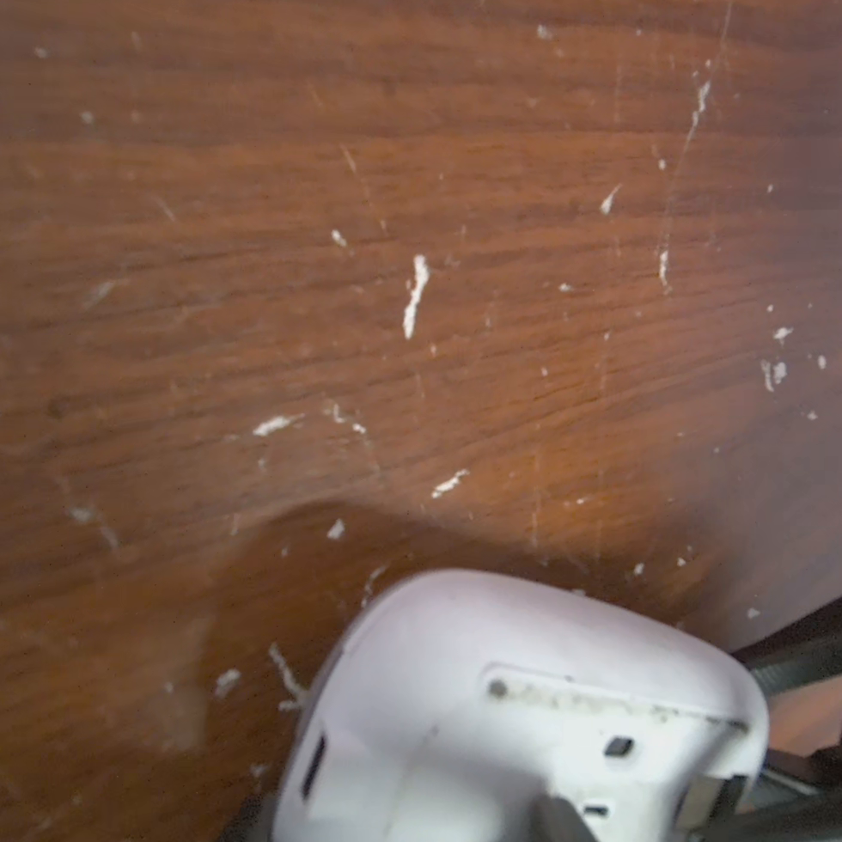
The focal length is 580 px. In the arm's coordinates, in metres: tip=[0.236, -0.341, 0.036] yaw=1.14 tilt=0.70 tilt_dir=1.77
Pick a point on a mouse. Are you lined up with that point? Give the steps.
Mouse: pixel (467, 725)
Where the gripper would land if lowered straight down: (399, 793)
Offset right in the image: about 0.004 m
Offset up in the image: about 0.014 m
Image right, in the arm's axes = (cos(yaw), sin(yaw)) = (cos(1.14), sin(1.14)) = (0.418, 0.909)
Image up, in the arm's axes = (-sin(yaw), cos(yaw)) = (-0.909, 0.418)
Move = offset right * image right + offset up * image up = 0.004 * (0.418, 0.909) + 0.014 * (-0.909, 0.418) = (-0.011, 0.009) m
Goal = tip + move = (0.236, -0.341) + (-0.011, 0.009) = (0.225, -0.332) m
Length of the move = sqrt((-0.011)^2 + 0.009^2) = 0.014 m
Lined up (within 0.02 m)? 0.014 < 0.02, so yes
